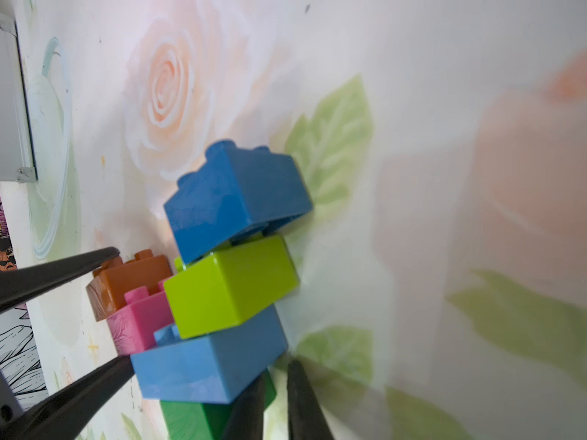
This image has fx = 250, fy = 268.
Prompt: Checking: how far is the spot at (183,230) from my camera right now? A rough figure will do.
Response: Around 8 centimeters.

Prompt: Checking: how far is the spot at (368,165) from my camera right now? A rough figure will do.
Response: Around 7 centimeters.

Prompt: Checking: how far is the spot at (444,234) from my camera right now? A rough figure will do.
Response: Around 7 centimeters.

